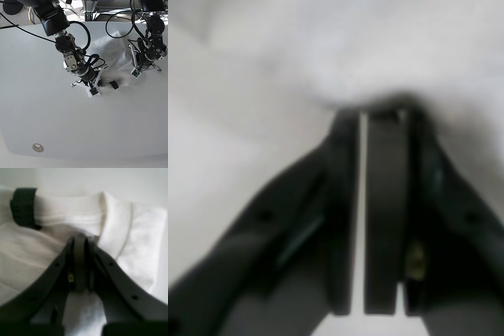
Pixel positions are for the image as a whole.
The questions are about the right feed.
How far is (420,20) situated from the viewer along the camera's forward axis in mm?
111

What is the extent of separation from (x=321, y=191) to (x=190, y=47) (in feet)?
0.21

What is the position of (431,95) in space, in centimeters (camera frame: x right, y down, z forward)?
(2.2, -1.7, 11.0)

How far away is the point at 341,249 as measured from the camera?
0.314 feet

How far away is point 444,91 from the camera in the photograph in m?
0.11

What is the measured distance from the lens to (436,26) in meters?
0.11

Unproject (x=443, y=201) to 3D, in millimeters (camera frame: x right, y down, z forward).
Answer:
(20, 6, 88)

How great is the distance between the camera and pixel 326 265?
0.10m

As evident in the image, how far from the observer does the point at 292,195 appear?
9.2 cm

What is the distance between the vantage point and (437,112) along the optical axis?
110mm

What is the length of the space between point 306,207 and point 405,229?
2.0cm

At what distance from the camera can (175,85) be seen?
0.14m

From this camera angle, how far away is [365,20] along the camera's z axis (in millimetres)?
116

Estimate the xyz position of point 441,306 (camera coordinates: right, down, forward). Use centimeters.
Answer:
(2.0, 2.6, 9.0)
